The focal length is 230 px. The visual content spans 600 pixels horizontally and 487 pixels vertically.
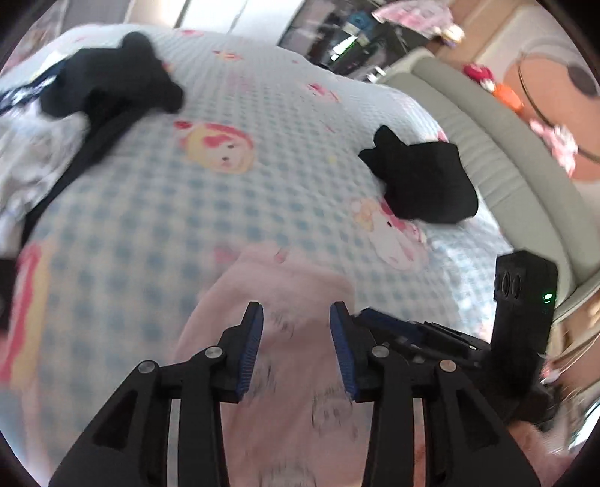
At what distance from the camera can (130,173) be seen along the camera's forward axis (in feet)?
0.626

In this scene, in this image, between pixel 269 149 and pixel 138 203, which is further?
pixel 269 149

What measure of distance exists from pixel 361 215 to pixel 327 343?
8.99 inches

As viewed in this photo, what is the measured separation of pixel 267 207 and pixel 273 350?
16.0 centimetres

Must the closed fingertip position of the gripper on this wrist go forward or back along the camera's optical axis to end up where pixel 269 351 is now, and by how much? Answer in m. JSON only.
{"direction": "forward", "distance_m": 0.029}

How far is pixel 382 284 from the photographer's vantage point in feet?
0.932

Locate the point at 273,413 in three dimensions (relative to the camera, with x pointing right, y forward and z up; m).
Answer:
(-0.015, 0.135, -0.118)

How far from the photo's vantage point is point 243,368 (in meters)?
0.075

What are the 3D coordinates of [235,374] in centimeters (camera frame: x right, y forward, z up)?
(-2.0, 6.9, -4.3)

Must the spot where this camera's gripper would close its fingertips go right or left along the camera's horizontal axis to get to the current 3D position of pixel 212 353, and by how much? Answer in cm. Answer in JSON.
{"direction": "left", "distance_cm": 3.0}

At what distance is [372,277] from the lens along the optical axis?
28.3 centimetres

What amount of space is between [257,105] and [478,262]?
0.600 m

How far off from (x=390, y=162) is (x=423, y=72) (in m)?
1.123

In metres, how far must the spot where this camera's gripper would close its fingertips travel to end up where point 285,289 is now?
0.062

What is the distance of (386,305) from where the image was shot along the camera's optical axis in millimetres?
266

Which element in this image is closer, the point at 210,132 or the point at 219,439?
the point at 219,439

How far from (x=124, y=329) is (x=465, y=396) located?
19.1 cm

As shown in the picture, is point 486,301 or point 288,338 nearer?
point 288,338

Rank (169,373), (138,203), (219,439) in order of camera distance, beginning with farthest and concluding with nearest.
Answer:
(138,203)
(169,373)
(219,439)

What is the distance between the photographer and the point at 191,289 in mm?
168

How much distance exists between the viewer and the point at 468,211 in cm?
47.1

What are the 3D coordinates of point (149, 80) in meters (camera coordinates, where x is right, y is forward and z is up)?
(-0.211, 0.219, 0.245)

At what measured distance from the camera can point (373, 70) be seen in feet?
3.787

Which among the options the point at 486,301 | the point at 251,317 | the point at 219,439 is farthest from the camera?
the point at 486,301

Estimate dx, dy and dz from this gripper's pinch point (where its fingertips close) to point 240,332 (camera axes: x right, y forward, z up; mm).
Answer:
(-23, -39, -1)

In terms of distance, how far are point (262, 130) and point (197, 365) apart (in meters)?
0.383

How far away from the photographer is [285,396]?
0.478 ft
